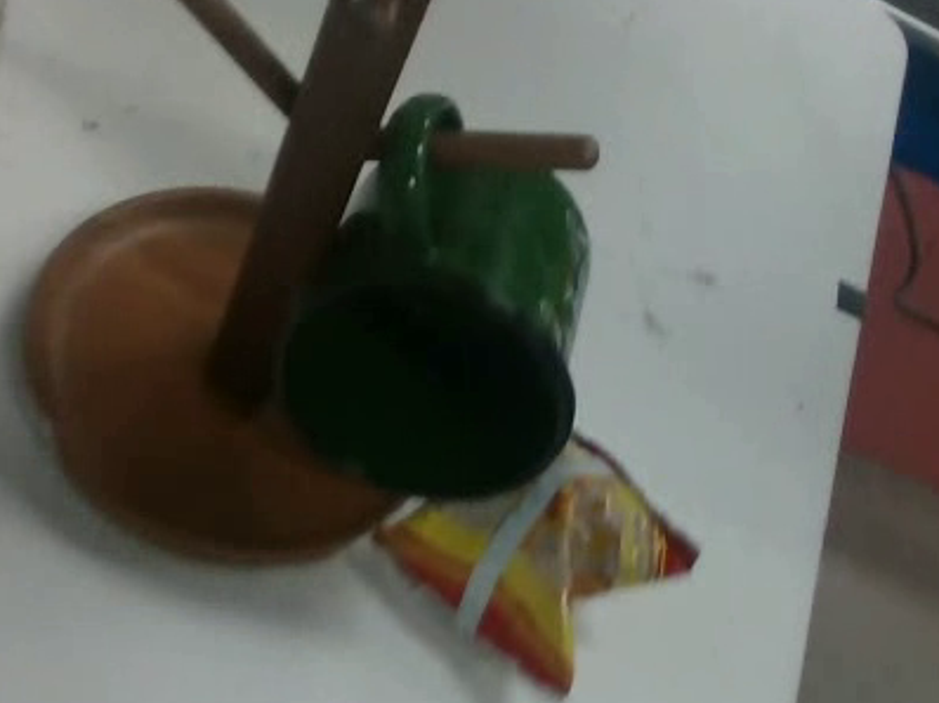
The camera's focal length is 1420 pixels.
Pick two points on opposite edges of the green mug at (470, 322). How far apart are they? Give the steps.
Physical span ≈ 7.7 cm
Edge pixels: (331, 253), (567, 371)
Apparent span = √((567 − 331)² + (371 − 253)²) = 264 px
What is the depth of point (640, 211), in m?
0.629
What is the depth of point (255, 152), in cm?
57.2
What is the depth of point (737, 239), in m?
0.642
